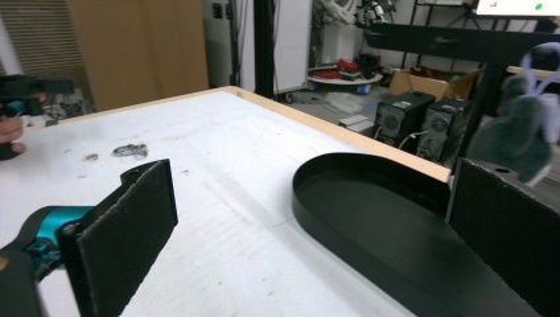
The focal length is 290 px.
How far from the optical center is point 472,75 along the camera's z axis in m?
2.39

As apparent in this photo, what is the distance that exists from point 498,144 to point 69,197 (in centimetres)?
44.7

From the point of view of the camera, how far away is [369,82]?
313.3 centimetres

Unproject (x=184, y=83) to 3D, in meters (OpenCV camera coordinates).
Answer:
(-0.715, -0.554, 2.144)

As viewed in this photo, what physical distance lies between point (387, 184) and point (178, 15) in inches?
80.96

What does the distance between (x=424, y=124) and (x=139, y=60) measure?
185.8 cm

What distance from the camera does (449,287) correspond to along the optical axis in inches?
9.62

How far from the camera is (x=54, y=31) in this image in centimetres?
211.3

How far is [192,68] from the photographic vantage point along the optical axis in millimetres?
2143

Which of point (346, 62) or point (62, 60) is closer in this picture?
point (62, 60)

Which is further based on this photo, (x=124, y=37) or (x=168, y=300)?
(x=124, y=37)

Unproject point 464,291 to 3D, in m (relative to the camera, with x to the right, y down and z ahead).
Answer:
(0.156, 0.113, 0.241)

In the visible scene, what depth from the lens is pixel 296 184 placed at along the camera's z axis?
0.35 meters

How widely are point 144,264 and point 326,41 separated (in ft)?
11.82

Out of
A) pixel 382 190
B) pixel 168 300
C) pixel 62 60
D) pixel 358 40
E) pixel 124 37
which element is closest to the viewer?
pixel 168 300

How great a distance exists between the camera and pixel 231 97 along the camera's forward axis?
2.285 feet

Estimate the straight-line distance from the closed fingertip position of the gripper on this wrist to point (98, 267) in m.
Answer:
0.07

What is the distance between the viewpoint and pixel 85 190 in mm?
356

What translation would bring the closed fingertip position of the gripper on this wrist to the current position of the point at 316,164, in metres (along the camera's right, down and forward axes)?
(0.039, 0.002, 0.268)

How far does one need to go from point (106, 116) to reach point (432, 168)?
61.2cm

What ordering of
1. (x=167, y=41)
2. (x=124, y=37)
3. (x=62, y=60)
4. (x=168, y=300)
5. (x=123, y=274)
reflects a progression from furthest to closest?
(x=62, y=60) → (x=167, y=41) → (x=124, y=37) → (x=168, y=300) → (x=123, y=274)

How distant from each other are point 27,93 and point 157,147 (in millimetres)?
194

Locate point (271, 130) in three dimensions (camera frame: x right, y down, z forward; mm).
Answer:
(-16, -51, 527)

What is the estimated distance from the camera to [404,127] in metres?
1.62

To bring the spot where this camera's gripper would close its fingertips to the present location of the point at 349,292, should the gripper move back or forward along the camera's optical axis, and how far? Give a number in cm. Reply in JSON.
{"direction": "forward", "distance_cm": 12.7}

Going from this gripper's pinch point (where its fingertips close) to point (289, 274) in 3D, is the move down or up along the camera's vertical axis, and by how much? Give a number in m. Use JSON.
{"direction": "down", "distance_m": 0.097}

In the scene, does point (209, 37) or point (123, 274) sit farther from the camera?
point (209, 37)
